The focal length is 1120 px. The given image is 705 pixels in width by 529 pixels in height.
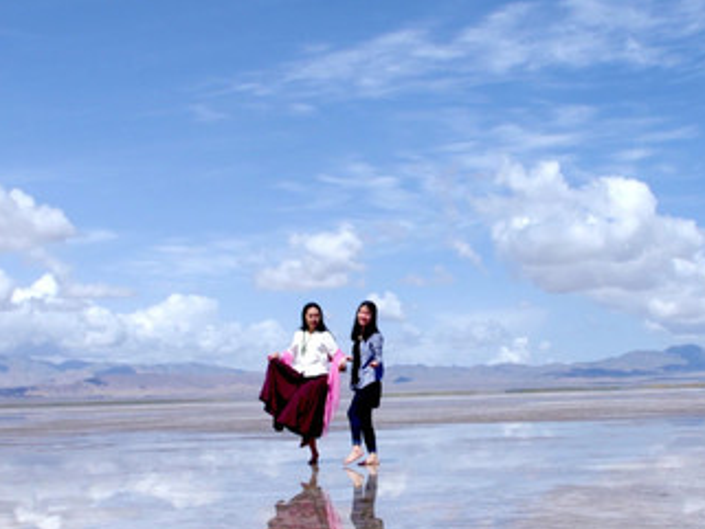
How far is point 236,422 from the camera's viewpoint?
122 ft

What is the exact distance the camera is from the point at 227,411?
2021 inches

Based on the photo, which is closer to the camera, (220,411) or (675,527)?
(675,527)

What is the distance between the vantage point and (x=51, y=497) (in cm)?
1462

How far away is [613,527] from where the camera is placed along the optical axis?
10.3m

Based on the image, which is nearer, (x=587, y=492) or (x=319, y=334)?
(x=587, y=492)

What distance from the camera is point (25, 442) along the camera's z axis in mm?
28320

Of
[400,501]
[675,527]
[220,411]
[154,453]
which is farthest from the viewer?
[220,411]

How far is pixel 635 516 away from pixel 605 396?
173 feet

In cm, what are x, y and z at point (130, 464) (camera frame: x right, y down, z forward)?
(-388, 353, 1970)

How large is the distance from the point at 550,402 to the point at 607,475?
3742cm

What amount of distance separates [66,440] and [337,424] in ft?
29.3

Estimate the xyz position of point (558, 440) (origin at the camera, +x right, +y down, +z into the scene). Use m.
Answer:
(4.32, 3.69, 23.02)

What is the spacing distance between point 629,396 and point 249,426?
33288mm

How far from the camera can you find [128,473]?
17.9m

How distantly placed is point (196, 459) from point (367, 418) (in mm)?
4321

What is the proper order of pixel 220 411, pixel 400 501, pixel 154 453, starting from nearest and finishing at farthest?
pixel 400 501 → pixel 154 453 → pixel 220 411

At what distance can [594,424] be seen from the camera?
94.2 feet

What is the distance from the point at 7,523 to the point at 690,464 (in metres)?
9.72

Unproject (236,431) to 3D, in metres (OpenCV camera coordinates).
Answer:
(-3.20, 4.62, 30.80)

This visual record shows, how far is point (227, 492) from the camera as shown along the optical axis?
1458 centimetres

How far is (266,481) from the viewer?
15.9 meters

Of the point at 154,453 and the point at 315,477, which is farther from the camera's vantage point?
the point at 154,453
